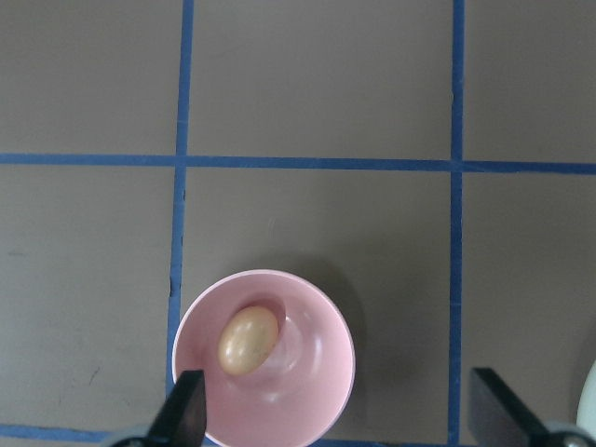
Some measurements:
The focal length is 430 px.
the egg at x=249, y=335 approach depth from the gripper tips: 17.8 centimetres
the egg at x=249, y=335 L/R of the fingertips: left
